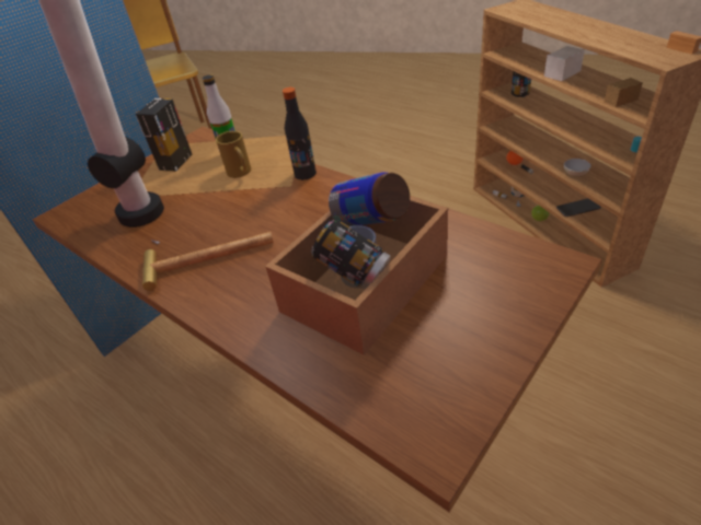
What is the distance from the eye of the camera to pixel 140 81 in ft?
5.442

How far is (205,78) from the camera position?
130.7 cm

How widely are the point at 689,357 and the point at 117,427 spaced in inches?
74.46

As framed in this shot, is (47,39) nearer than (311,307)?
No

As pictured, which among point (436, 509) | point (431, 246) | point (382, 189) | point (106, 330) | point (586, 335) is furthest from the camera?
point (106, 330)

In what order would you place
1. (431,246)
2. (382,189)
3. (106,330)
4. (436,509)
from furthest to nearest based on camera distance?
(106,330)
(436,509)
(431,246)
(382,189)

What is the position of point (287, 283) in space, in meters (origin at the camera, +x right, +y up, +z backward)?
(-0.110, -0.037, -0.883)

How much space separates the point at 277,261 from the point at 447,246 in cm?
35.0

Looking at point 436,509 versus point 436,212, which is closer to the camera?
point 436,212

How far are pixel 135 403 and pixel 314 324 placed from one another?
45.00 inches

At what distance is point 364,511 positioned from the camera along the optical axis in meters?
1.394

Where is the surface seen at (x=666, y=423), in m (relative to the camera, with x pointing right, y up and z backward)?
(0.926, -0.474, -1.483)

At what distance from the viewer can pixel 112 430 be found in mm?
1679

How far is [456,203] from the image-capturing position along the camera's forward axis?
2.403 meters

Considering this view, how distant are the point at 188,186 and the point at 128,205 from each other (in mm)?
183

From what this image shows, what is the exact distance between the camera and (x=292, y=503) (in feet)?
4.697

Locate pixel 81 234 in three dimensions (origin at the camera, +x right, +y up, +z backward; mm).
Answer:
(-663, 69, -1247)

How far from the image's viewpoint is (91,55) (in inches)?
39.29

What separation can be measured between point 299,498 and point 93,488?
0.640m

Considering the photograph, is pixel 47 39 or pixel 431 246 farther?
pixel 47 39

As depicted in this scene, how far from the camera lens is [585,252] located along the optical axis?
203.8 cm

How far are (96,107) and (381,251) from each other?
0.689m

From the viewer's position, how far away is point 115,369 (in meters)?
1.876
